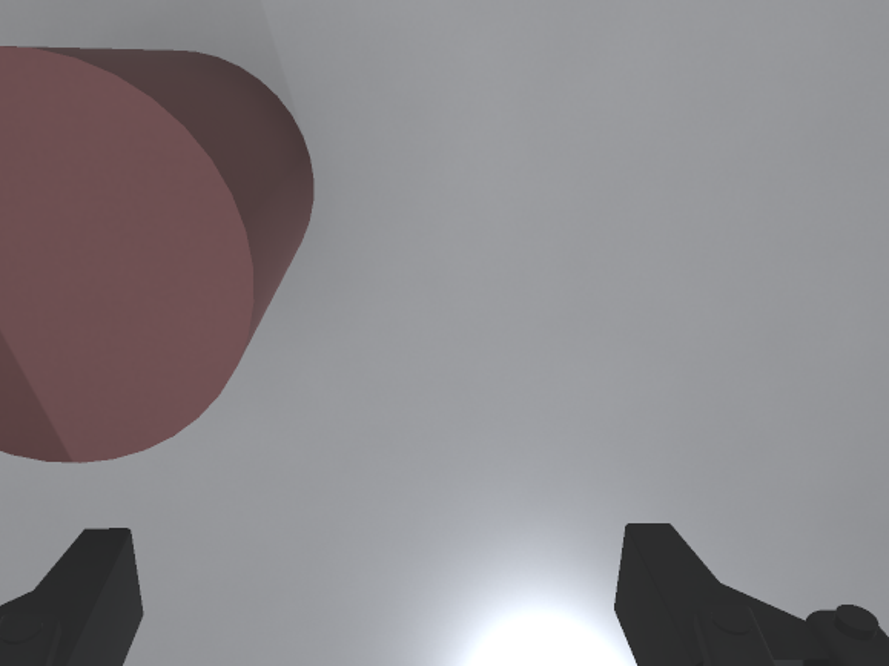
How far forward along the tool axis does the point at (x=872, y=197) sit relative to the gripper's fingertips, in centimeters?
Something like 6.5 cm.
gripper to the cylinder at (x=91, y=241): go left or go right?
Confirmed: left.
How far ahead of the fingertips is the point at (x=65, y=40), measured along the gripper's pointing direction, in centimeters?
It's 7.0 cm.
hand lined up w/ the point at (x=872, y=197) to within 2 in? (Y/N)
N
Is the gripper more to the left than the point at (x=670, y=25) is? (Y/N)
Y
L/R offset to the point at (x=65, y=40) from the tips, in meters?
Just about 0.061 m left.
